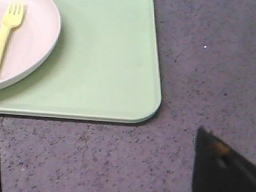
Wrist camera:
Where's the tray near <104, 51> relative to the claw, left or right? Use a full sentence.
Relative to my fingers, the tray near <104, 51> is on my right.
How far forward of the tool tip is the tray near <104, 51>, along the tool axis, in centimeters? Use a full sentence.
The axial distance from the jaws to the tray near <104, 51> is 33.8 centimeters.
